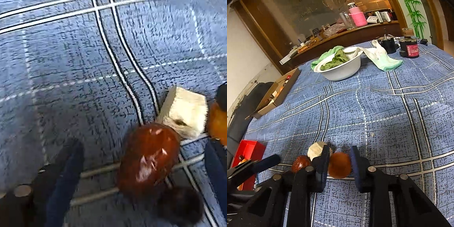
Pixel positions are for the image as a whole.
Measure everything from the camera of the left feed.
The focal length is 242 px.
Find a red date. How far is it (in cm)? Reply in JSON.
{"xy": [149, 163], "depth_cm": 12.9}
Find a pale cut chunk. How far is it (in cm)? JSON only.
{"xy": [183, 110], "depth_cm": 14.8}
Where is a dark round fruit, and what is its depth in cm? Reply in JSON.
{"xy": [180, 206], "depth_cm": 12.0}
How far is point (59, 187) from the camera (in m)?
0.078
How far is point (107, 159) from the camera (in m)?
0.146
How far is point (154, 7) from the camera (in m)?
0.222
